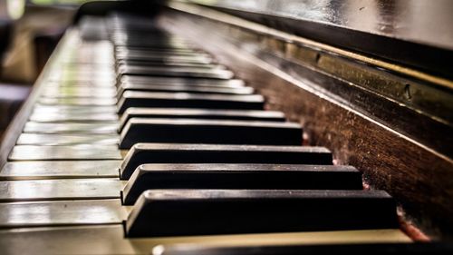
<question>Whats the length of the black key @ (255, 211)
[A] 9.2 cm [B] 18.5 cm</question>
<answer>[A] 9.2 cm</answer>
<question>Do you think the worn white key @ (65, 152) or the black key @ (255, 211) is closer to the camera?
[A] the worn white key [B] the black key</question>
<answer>[B] the black key</answer>
